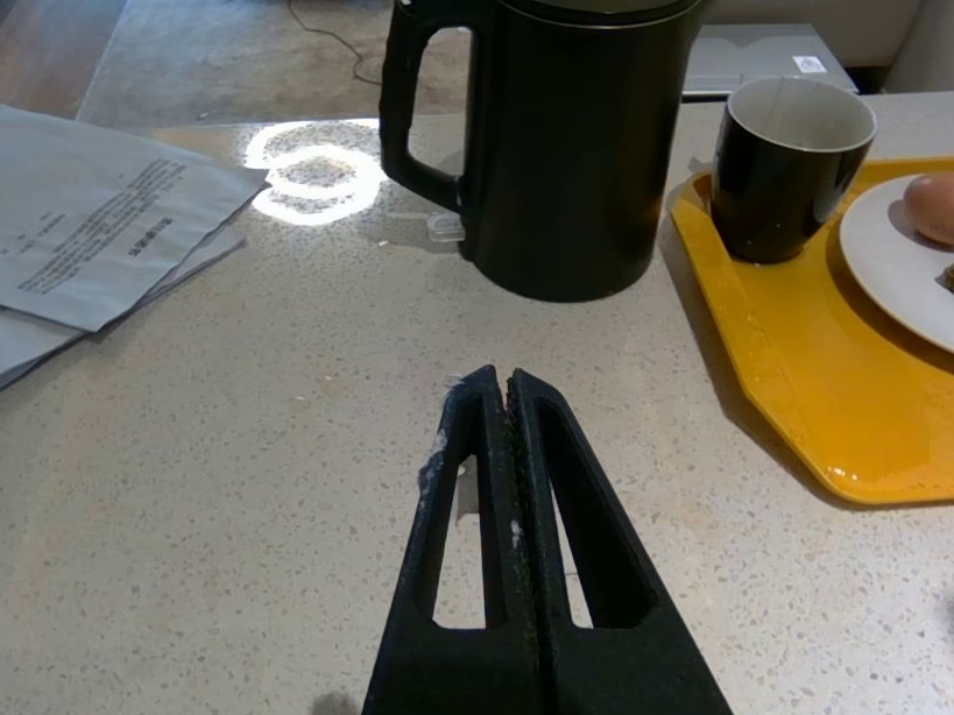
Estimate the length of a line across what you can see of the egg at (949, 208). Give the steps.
Actual span ≈ 4.9 cm
Endpoints: (949, 172), (949, 245)
Span in the image = 245 - 172 = 73 px
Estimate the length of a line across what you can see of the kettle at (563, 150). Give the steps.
Actual span ≈ 17.6 cm
Endpoints: (382, 150), (670, 150)
Span in the image = 670 - 382 = 288 px
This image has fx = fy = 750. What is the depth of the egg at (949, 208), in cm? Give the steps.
Distance = focal length * actual span / span in the image = 750 * 4.9 / 73 = 50.3 cm
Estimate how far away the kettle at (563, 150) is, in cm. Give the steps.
Distance = focal length * actual span / span in the image = 750 * 17.6 / 288 = 45.8 cm
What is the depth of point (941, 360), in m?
0.465
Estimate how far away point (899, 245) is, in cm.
52.0
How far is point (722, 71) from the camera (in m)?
1.786
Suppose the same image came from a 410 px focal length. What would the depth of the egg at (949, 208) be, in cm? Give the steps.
Distance = focal length * actual span / span in the image = 410 * 4.9 / 73 = 27.5 cm
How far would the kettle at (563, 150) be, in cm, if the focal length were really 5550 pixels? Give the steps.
Distance = focal length * actual span / span in the image = 5550 * 17.6 / 288 = 339.2 cm
